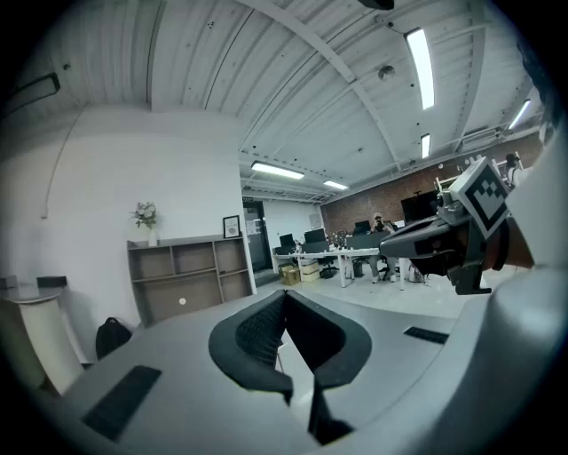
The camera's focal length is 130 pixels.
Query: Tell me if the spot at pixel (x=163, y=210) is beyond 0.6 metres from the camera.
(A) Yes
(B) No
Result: A
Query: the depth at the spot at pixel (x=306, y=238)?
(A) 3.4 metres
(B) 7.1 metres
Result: A
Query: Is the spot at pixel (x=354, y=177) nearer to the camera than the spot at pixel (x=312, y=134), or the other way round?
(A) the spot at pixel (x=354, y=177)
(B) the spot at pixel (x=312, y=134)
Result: B
